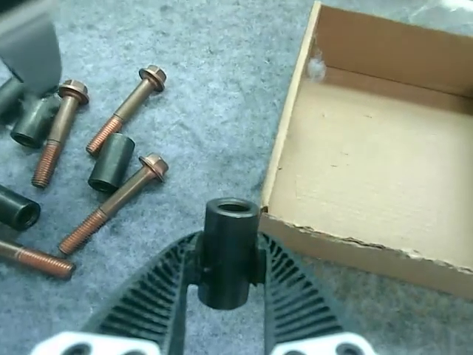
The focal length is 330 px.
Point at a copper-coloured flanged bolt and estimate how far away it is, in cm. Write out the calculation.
Location: (155, 168)
Edges: (75, 251), (161, 158)
Size in pixels = √((161 - 75)² + (251 - 158)²) = 127 px
True size ≈ 7.0 cm
Depth = focal length · true size / size in pixels = 330 · 7.0 / 127 = 18.2 cm
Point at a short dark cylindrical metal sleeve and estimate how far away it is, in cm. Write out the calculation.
Location: (107, 175)
Edges: (101, 191), (124, 135)
Size in pixels = √((124 - 101)² + (191 - 135)²) = 61 px
True size ≈ 3.7 cm
Depth = focal length · true size / size in pixels = 330 · 3.7 / 61 = 20.0 cm
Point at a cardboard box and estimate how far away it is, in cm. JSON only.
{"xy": [368, 188], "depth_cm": 21.2}
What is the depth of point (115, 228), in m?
0.19
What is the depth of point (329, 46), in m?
0.24
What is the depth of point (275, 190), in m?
0.21
